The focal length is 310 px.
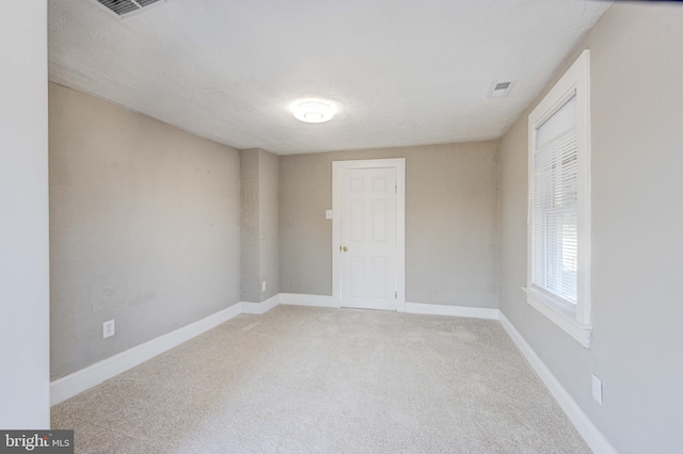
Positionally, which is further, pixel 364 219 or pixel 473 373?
pixel 364 219

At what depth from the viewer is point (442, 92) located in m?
2.37

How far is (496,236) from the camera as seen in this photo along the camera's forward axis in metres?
3.82

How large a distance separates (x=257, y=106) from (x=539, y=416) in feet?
10.0

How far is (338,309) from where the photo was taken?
4.27m

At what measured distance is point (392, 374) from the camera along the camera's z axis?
2.50m

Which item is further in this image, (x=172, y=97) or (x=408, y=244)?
(x=408, y=244)

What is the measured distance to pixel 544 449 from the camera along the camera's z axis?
5.58ft

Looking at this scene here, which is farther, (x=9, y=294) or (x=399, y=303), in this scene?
(x=399, y=303)

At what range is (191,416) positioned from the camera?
198cm

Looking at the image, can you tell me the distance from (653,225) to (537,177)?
1338mm

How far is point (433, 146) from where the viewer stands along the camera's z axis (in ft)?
13.1

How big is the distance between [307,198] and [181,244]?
1.83 meters

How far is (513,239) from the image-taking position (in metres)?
3.16

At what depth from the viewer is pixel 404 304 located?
412cm

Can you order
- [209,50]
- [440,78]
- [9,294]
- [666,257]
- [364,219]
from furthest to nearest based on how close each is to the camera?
[364,219]
[440,78]
[209,50]
[666,257]
[9,294]

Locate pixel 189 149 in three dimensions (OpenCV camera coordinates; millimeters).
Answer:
(-1629, -829, 3303)

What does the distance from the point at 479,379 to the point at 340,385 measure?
42.9 inches

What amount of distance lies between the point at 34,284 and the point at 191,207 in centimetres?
235

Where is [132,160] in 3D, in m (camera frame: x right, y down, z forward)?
(-1.82, -0.58, 2.69)

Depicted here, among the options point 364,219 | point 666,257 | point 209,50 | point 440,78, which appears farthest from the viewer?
point 364,219

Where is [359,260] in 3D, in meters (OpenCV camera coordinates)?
(0.25, 0.47, 4.32)

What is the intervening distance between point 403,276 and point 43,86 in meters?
3.75
